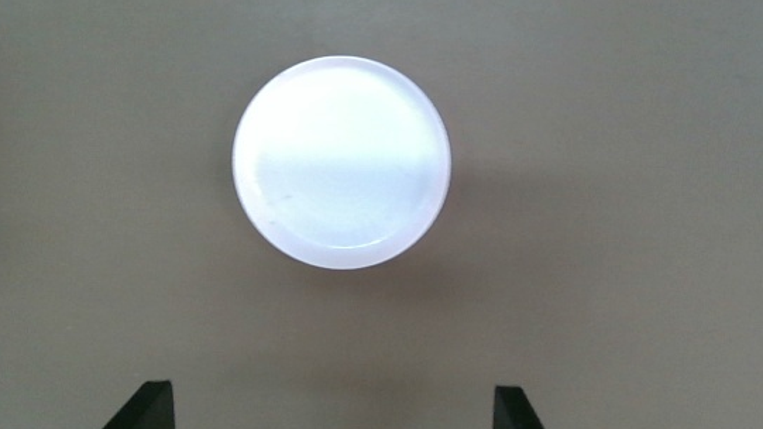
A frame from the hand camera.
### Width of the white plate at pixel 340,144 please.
7.3 inches

